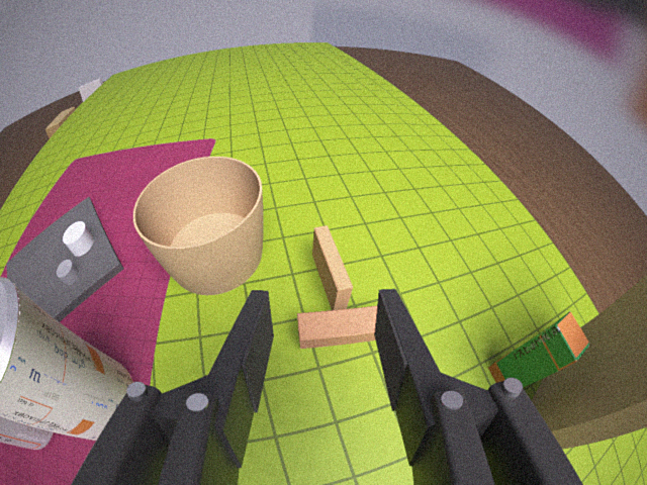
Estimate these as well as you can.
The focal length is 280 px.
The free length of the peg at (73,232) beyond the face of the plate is 2.0 centimeters.
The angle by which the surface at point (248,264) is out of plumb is 7 deg.
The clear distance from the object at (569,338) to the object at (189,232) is 20.1 centimeters.
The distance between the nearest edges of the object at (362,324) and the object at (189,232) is 5.3 centimeters.
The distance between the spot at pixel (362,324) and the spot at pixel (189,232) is 17.4 centimeters.
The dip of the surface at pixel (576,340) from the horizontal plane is 0 deg.
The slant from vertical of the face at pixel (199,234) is 90 deg.
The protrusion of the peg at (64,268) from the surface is 1.3 centimeters.
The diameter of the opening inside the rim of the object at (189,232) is 9.6 centimeters.
